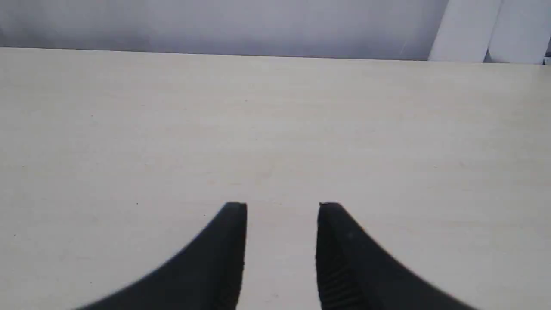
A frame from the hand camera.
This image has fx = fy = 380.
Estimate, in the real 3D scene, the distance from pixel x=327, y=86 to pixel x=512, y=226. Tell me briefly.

Approximately 12.4 in.

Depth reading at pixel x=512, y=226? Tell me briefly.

About 14.0 in.

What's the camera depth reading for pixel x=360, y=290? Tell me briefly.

About 2.8 in.

